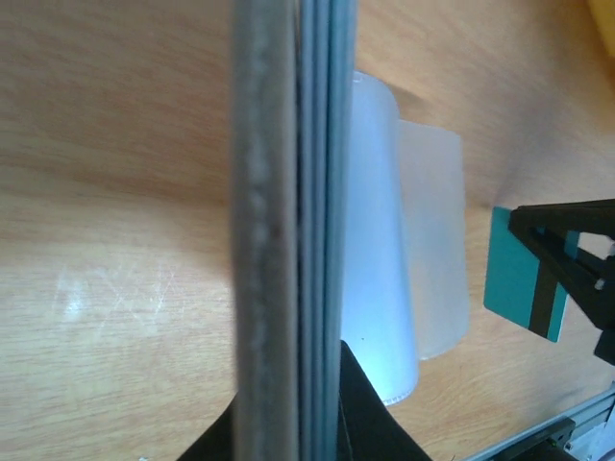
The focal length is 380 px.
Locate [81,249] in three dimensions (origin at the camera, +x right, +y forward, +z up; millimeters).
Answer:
(-74, 124, -7)

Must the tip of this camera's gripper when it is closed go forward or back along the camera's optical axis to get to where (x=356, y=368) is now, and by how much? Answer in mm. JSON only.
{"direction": "back", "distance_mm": 19}

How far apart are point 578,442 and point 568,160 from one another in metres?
0.533

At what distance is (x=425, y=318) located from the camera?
0.244 m

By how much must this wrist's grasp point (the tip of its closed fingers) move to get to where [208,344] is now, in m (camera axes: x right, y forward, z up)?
(-0.042, 0.067, -0.017)

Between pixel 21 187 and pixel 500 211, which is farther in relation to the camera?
pixel 500 211

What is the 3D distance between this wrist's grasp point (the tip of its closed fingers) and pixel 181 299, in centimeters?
7.4

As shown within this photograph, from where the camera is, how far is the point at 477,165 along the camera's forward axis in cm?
23.2

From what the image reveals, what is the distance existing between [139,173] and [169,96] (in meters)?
0.028

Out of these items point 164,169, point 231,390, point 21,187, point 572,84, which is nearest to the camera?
point 21,187

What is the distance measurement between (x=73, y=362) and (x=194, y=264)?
0.054 metres

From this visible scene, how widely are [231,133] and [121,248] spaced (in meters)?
0.056

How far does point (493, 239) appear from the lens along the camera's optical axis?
0.837 feet

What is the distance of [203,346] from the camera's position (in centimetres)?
16.1

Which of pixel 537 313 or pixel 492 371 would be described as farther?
pixel 492 371

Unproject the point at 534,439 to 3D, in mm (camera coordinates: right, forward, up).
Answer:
(271, 439, -250)

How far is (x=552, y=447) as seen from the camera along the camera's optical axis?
445mm

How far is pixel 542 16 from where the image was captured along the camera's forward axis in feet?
0.736

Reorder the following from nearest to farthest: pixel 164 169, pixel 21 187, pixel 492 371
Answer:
pixel 21 187, pixel 164 169, pixel 492 371

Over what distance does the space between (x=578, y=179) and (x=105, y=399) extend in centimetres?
37.2

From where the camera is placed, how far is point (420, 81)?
186 millimetres

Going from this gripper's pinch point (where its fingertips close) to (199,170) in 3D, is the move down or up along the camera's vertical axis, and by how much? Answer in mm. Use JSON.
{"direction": "up", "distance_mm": 55}

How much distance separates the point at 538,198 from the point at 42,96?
314mm

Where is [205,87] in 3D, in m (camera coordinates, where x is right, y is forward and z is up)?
(-0.035, 0.131, 0.049)

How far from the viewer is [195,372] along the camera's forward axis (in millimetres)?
163

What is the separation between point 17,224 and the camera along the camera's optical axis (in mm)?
113

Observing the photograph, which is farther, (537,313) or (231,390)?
(537,313)
